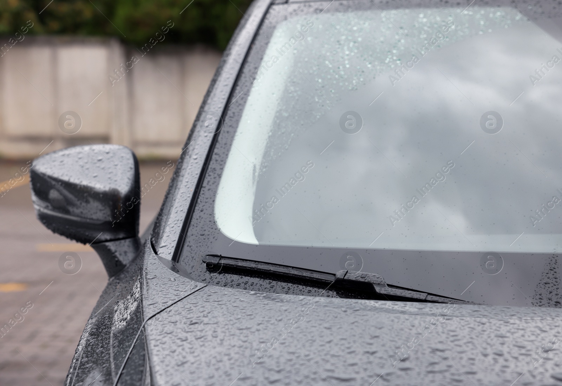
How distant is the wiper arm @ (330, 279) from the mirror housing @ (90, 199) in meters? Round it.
0.6 metres.
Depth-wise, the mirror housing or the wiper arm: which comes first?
The wiper arm.
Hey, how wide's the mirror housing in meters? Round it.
0.2 metres.
